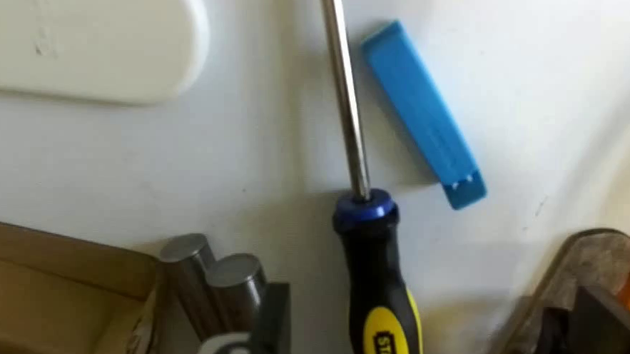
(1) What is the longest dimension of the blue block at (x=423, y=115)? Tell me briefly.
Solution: 0.061 m end to end.
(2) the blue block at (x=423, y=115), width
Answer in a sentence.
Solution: I'd put it at 0.014 m.
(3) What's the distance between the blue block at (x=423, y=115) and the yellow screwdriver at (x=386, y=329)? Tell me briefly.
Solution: 0.074 m or so.
